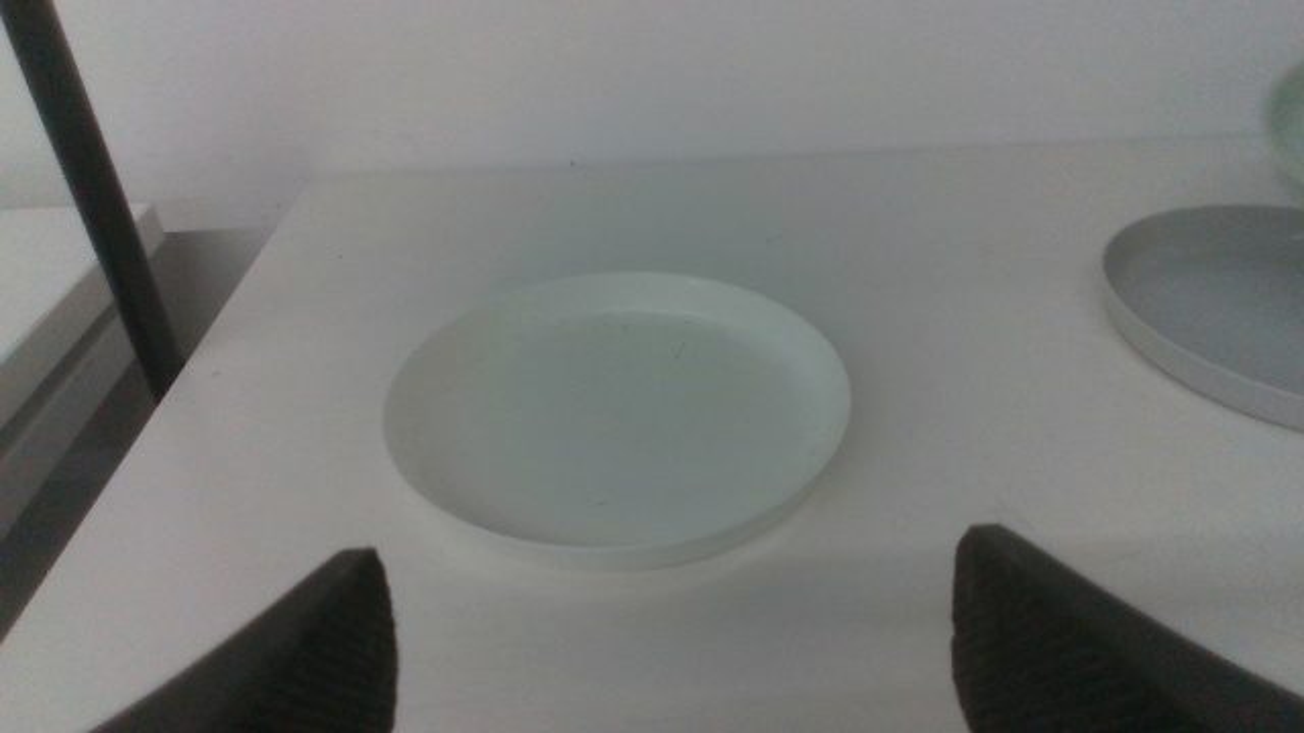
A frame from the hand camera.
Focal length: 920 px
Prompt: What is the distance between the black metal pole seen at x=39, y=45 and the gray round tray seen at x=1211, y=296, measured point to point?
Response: That's roughly 0.528 meters.

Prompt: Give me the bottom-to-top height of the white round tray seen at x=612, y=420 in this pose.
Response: I'd say 0.018 meters.

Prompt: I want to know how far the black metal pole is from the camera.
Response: Maybe 0.352 meters.

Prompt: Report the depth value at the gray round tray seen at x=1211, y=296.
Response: Estimated at 0.458 meters.

